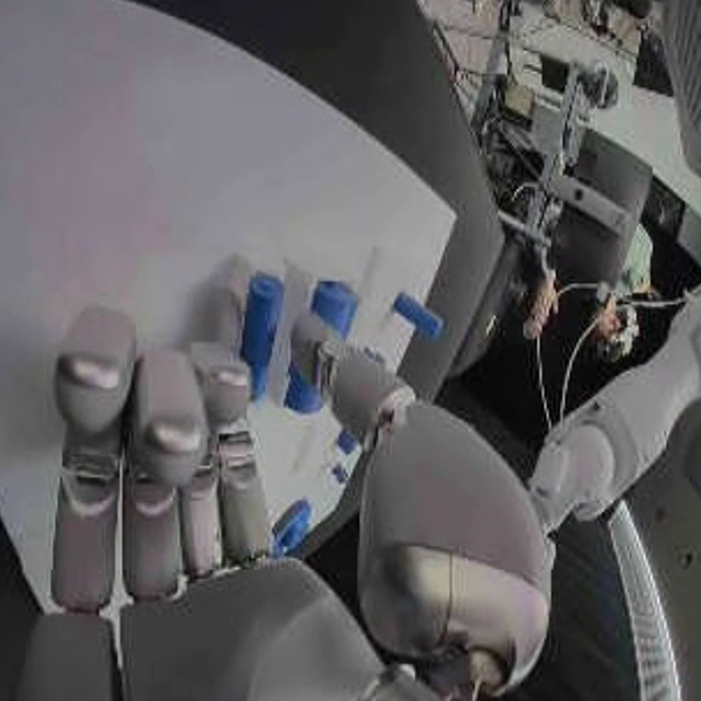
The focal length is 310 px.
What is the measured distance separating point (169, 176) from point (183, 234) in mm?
19

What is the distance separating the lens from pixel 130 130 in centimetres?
7.1

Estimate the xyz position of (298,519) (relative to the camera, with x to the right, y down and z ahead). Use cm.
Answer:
(-5.1, 14.6, 30.8)

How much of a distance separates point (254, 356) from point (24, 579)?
6.56 inches

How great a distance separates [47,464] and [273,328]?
0.113 metres

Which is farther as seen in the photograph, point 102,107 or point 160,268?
point 160,268

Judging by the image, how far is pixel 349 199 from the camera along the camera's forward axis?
0.567ft

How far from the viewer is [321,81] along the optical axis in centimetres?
12.3

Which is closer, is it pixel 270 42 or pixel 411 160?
pixel 270 42

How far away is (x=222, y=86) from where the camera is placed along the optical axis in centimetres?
9.0

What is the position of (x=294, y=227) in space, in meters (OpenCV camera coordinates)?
(-0.026, -0.049, 0.147)

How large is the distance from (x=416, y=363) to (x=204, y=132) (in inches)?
15.67

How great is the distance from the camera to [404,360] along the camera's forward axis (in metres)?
0.399

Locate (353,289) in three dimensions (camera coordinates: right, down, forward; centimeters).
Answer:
(0.3, -3.4, 21.4)

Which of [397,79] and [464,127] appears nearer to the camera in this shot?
[397,79]

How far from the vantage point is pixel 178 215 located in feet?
0.319

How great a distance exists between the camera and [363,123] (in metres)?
0.156

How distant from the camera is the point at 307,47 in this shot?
0.358 ft

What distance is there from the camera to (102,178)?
7.0 cm

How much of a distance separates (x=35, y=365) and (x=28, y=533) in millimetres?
77

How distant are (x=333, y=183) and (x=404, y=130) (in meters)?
0.073

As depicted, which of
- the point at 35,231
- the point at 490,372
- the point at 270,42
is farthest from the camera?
the point at 490,372

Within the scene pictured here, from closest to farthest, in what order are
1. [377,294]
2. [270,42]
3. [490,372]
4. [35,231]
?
[35,231] < [270,42] < [377,294] < [490,372]
